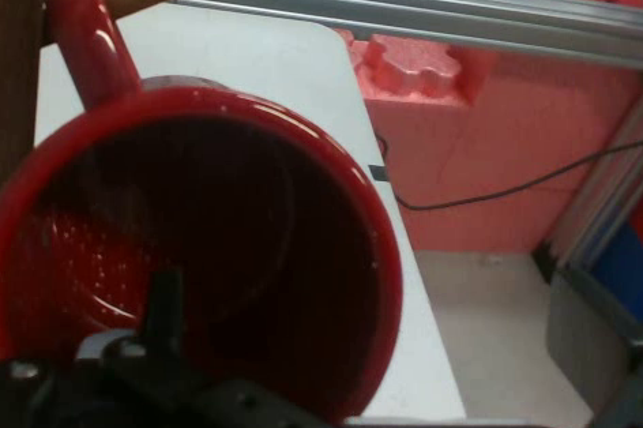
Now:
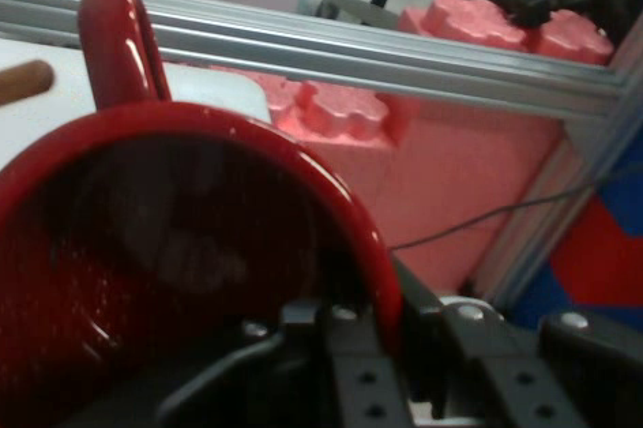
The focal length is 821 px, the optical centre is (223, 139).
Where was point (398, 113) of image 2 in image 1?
[471, 69]
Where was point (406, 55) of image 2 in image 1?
[483, 5]
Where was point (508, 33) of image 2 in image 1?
out of view
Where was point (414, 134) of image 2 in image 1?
[488, 90]
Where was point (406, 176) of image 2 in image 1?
[479, 134]
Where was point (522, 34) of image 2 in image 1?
out of view
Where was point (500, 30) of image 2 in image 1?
out of view
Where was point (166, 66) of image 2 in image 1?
[243, 16]
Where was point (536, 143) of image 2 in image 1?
[616, 98]
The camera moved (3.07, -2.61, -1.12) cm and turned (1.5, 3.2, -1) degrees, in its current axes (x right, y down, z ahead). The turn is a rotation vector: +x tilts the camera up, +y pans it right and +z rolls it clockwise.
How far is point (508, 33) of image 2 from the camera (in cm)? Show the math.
Match in image 1: out of view, so can't triangulate
Depth ~ 117.8 cm
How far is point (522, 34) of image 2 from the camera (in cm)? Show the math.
Match in image 1: out of view, so can't triangulate
Depth ~ 118.9 cm
